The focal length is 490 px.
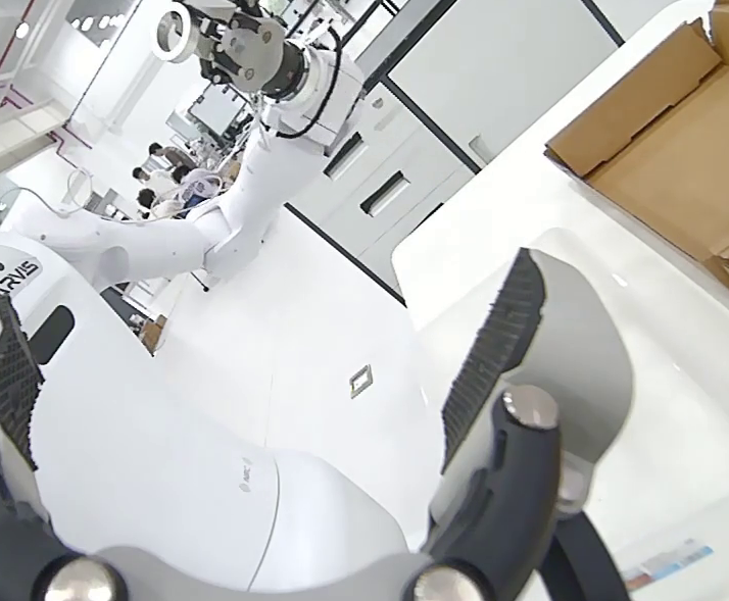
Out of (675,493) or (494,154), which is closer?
(675,493)

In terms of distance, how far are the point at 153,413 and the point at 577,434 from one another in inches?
16.39

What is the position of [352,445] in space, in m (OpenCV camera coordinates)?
(-0.074, 0.562, 1.925)

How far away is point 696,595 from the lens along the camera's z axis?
0.344m

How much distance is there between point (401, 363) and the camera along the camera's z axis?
1.985 m

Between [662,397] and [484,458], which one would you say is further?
[662,397]

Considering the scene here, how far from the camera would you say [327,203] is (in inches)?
44.27

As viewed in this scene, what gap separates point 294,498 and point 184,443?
12.5cm

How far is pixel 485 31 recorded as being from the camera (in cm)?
98.1

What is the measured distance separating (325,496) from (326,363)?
198.4 centimetres

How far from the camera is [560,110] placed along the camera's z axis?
2.731 feet

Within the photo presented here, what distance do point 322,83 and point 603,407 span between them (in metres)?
0.526

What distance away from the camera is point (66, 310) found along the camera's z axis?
1.272 ft

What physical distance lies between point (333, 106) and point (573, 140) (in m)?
0.313

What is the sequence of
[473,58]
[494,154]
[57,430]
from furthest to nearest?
[494,154] → [473,58] → [57,430]

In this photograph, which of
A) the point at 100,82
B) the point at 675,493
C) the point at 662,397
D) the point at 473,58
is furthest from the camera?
the point at 100,82

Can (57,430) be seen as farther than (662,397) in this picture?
No

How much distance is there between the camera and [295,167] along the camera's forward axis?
0.615 m

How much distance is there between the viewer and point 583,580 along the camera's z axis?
0.080 metres

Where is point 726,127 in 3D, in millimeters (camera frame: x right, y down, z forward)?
(378, -182, 561)

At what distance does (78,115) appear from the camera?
5.155 meters

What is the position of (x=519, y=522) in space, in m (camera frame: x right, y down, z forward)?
(0.019, 0.028, 0.067)

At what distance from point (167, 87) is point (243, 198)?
18.058 feet
